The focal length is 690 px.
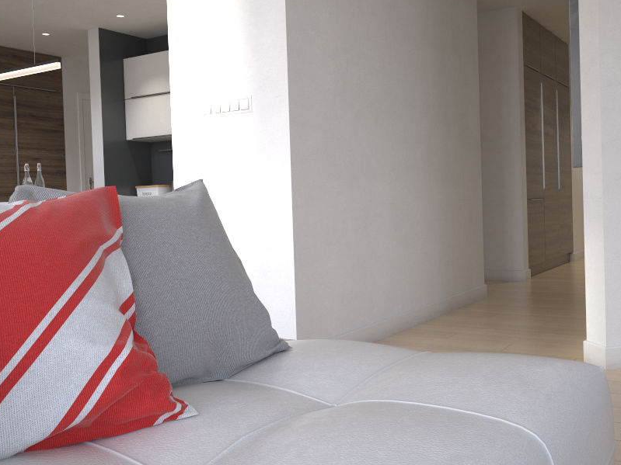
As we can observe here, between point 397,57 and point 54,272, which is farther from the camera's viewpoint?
point 397,57

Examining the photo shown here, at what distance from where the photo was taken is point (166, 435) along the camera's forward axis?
111cm

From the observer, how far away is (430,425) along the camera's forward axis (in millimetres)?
1087

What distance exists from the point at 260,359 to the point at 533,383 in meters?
0.58

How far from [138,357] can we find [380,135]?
9.78ft

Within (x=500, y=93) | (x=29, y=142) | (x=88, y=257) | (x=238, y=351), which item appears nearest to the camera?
(x=88, y=257)

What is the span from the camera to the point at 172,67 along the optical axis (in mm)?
3581

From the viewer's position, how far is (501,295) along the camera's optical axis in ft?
17.7

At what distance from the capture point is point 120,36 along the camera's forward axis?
677cm

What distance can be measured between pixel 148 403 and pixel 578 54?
9.14 feet

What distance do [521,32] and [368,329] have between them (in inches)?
148

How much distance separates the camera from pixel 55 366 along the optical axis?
1.04 meters

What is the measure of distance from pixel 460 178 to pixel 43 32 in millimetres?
4339

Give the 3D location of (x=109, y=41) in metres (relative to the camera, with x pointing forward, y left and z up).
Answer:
(6.66, 1.93, 1.83)

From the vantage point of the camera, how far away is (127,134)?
681cm

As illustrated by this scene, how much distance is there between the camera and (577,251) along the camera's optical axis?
8008mm

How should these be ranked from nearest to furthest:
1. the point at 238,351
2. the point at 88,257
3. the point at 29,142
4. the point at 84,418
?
the point at 84,418 < the point at 88,257 < the point at 238,351 < the point at 29,142

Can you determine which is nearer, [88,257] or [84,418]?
[84,418]

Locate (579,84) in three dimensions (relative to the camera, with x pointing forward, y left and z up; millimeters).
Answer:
(3179, -1266, 699)

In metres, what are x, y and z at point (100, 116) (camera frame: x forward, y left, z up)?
(6.60, 1.99, 1.10)

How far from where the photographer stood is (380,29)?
155 inches

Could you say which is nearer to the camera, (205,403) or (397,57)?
(205,403)

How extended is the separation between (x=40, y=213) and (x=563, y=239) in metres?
7.04
